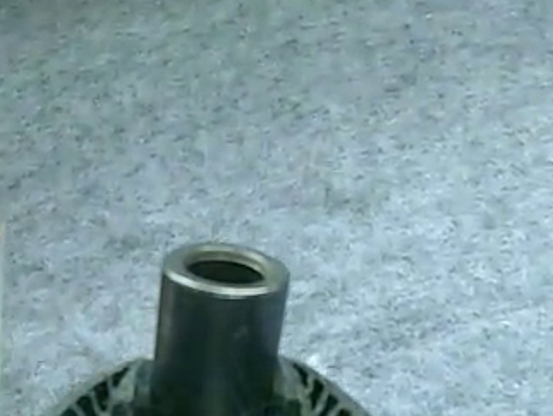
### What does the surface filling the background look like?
It is a pale grey-blue surface with darker speckles.

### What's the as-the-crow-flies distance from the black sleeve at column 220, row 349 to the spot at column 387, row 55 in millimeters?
209 mm.

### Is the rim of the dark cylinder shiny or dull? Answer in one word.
Shiny

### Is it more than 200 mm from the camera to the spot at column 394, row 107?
Yes.

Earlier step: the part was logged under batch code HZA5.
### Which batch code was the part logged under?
The part was logged under batch code HZA5.

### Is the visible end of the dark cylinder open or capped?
The visible end is open, with a round hole in it.

